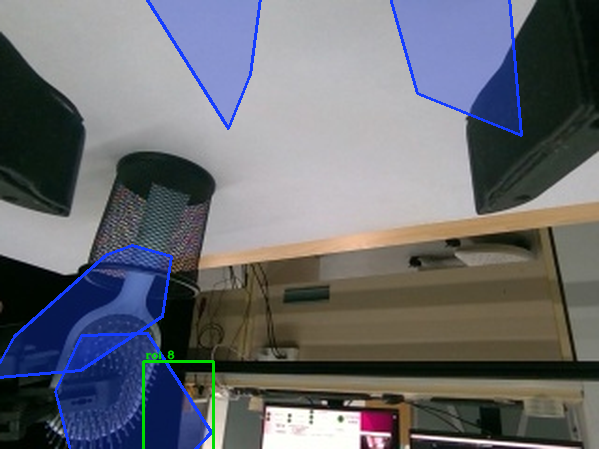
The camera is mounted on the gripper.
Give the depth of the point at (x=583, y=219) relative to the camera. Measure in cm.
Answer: 41cm
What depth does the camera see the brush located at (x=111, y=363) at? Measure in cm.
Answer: 33cm
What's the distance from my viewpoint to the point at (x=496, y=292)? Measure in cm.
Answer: 131cm
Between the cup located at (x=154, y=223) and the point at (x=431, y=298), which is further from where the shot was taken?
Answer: the point at (x=431, y=298)
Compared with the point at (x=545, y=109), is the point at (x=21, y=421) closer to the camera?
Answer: no
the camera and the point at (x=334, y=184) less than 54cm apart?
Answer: yes
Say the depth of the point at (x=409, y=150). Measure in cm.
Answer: 30cm
